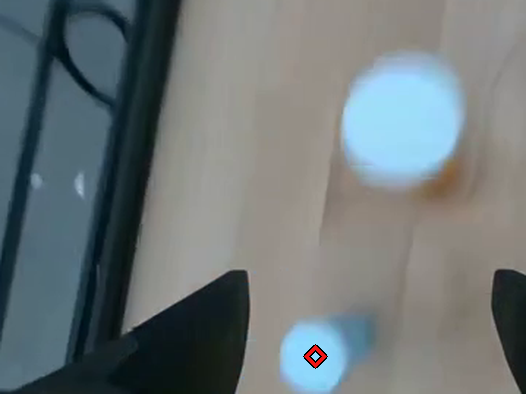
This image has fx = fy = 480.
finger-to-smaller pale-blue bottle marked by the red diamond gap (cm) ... 7.9
